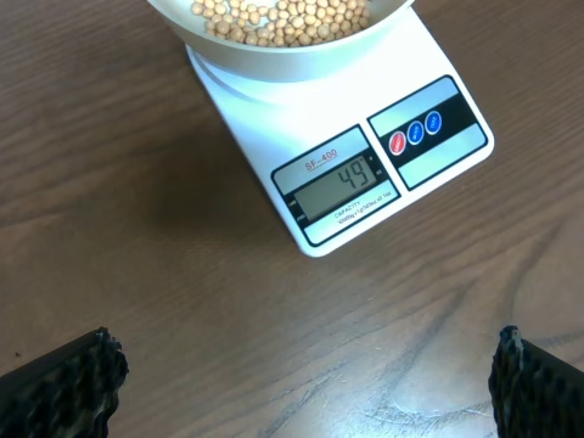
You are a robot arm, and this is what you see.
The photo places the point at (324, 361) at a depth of 25 cm.
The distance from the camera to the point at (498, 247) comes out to 26 cm.
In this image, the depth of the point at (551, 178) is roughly 27 cm.
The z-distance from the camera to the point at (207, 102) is 28 cm.
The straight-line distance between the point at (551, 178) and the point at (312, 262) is 18 cm.
